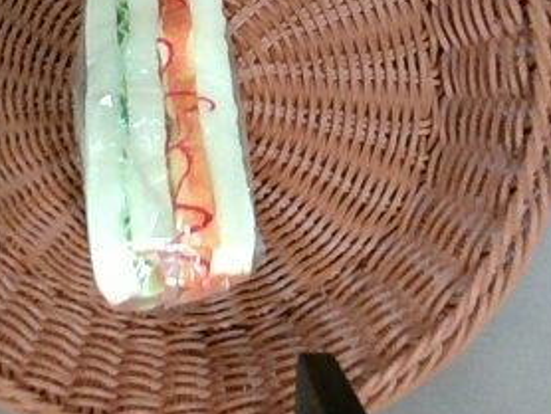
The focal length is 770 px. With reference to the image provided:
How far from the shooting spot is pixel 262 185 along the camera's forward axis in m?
0.334

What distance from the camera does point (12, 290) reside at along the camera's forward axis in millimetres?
341

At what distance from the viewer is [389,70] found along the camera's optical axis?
32.1cm

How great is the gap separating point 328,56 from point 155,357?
151mm

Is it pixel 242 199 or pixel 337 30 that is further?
pixel 337 30

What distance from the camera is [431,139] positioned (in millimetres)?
331

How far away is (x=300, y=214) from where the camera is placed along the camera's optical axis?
338 mm

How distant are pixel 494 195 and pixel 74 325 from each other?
0.613 ft

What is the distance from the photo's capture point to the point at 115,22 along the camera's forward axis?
265 millimetres

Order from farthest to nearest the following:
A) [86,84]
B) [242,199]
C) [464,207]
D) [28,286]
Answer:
[28,286]
[464,207]
[86,84]
[242,199]

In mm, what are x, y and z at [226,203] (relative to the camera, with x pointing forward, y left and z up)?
(230, 15, 1)

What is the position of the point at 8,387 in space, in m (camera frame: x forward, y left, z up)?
(0.317, 0.111, -0.075)

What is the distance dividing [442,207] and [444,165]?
0.056 feet

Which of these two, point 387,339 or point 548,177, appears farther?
point 387,339

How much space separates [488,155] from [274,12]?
10.1 centimetres

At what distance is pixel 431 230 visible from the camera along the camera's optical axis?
0.328 meters

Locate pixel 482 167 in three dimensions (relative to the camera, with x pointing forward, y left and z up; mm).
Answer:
(311, -79, 16)

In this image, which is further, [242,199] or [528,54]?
[528,54]

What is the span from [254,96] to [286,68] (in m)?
0.018

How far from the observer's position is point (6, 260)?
1.130ft

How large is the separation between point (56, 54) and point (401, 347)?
18.3 centimetres

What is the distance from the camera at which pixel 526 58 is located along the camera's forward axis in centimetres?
28.6

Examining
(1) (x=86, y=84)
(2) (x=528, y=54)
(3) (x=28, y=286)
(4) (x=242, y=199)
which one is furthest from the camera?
(3) (x=28, y=286)
